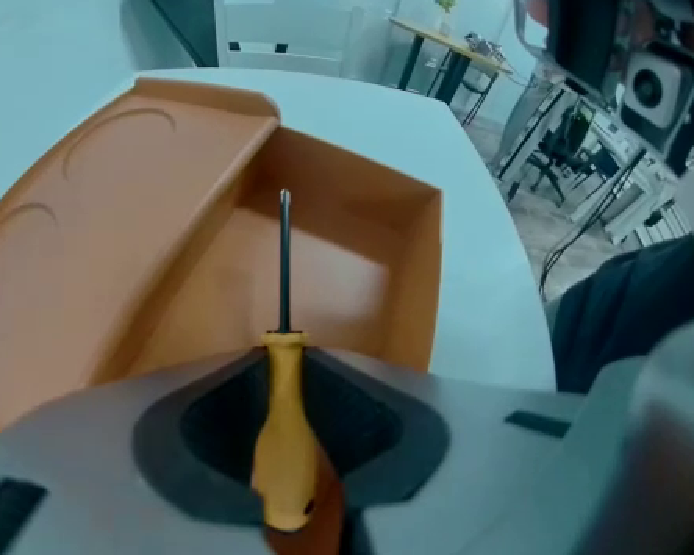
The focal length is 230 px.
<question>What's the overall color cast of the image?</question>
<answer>Cool, bluish-teal tint</answer>
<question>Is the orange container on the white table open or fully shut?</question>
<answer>Partly open</answer>
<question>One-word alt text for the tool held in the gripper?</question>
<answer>Screwdriver</answer>
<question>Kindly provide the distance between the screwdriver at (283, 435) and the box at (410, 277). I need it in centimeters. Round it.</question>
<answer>12 cm</answer>
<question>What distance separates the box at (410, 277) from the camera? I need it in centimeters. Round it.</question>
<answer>16 cm</answer>
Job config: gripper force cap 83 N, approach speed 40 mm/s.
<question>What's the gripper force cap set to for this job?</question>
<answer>83 N</answer>
